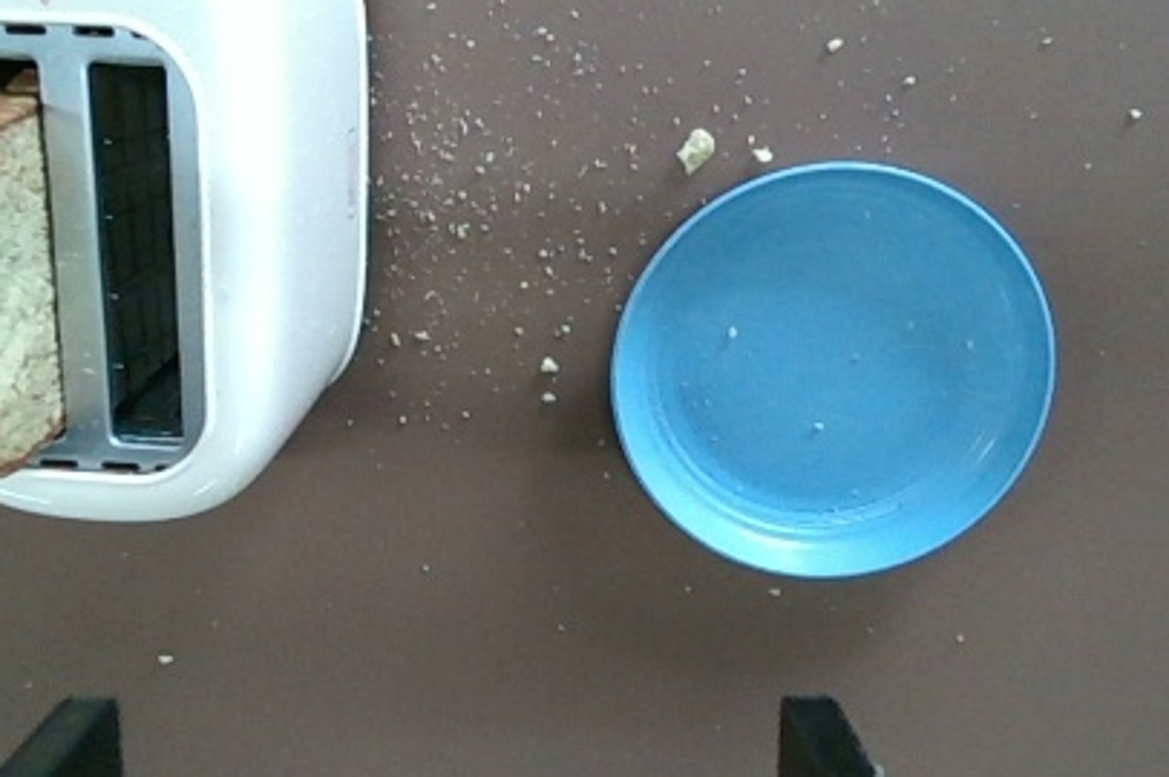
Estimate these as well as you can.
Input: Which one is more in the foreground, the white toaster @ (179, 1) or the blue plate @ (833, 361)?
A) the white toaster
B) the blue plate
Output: A
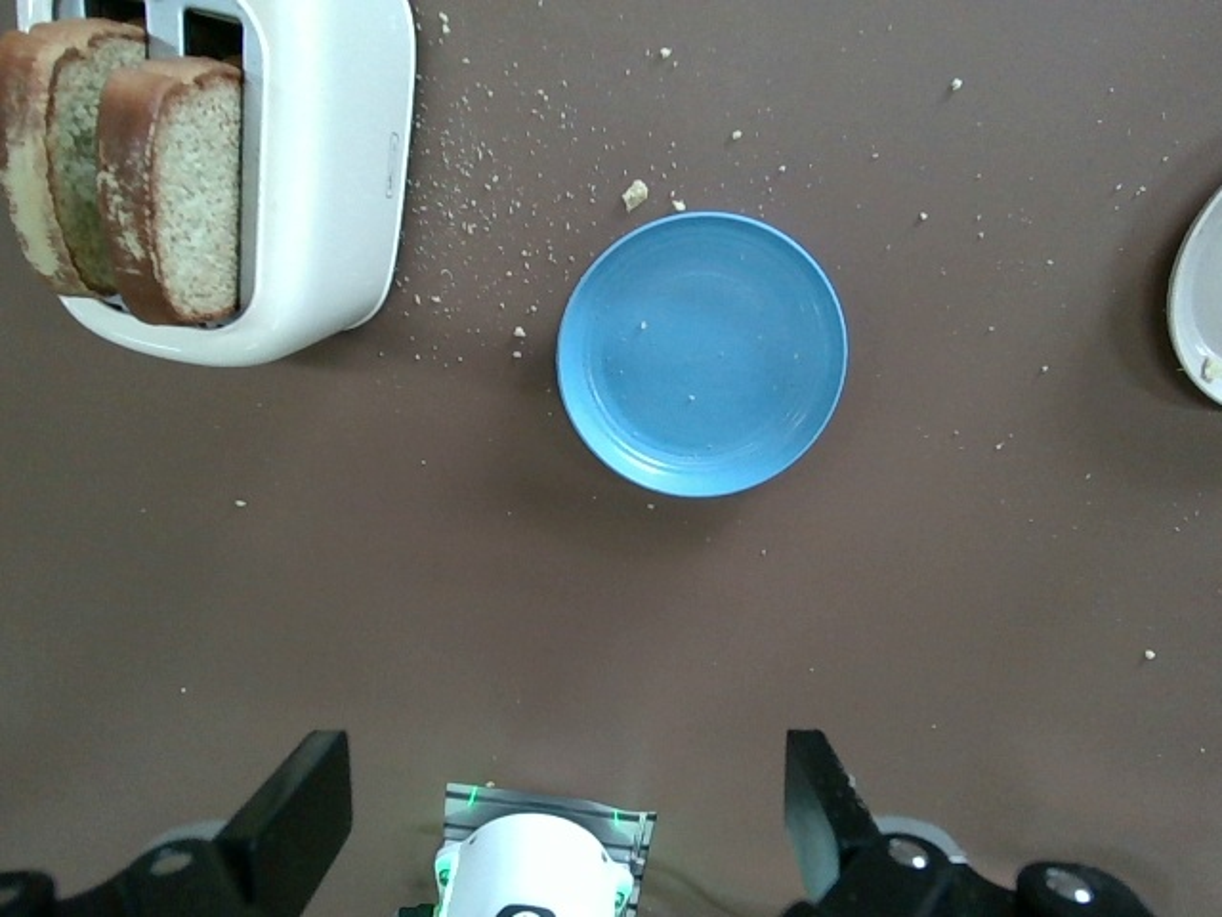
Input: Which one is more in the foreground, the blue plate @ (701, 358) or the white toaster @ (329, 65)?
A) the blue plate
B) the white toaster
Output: B
